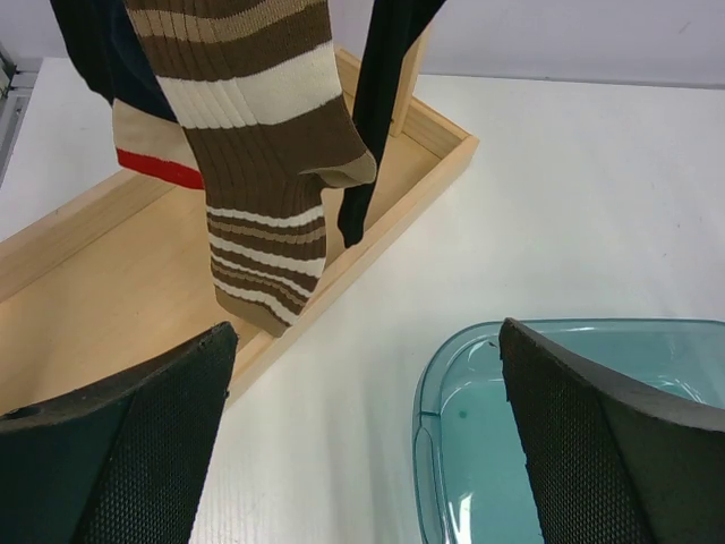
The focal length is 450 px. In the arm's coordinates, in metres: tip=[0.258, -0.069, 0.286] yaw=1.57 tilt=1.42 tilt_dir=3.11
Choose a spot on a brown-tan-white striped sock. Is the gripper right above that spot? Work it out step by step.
Brown-tan-white striped sock: pixel (245, 68)
Spot straight below the gripper: (320, 456)
Gap right in the image ≈ -0.048 m
Gap up in the image ≈ 0.085 m
Image right, in the arm's axes = (cos(yaw), sin(yaw)) = (cos(1.57), sin(1.57)) = (0.001, 1.000)
Image up, in the arm's axes = (-sin(yaw), cos(yaw)) = (-1.000, 0.001)
Move = gap right × image right + gap up × image up = -0.048 × (0.001, 1.000) + 0.085 × (-1.000, 0.001) = (-0.085, -0.048) m
Target = tip + move = (0.258, -0.069) + (-0.085, -0.048) = (0.173, -0.117) m
Length of the move = √((-0.085)² + (-0.048)²) = 0.098 m
Lined up (within 0.02 m)? 0.098 ≥ 0.02, so no
